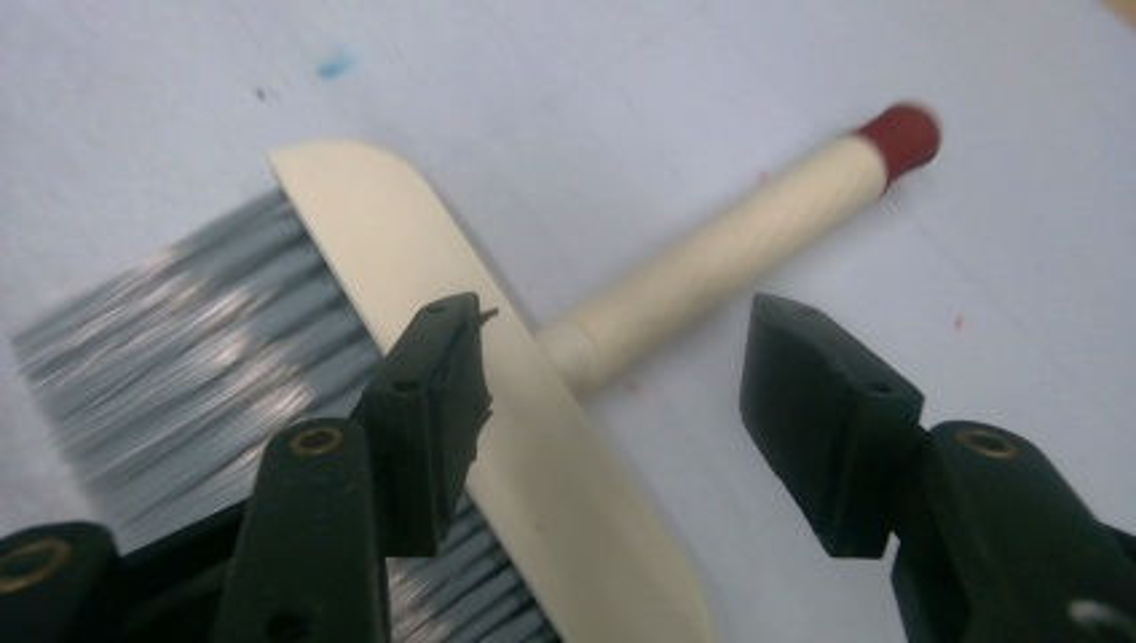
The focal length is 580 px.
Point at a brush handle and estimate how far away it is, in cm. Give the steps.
Location: (692, 277)
Edge pixels: (724, 213), (763, 271)
Size in pixels = √((763 - 724)² + (271 - 213)²) = 70 px
Real size ≈ 2.0 cm
Distance from the camera = focal length × real size / size in pixels = 580 × 2.0 / 70 = 16.6 cm
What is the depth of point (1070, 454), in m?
0.178
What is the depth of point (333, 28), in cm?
17.9
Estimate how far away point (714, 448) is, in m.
0.160
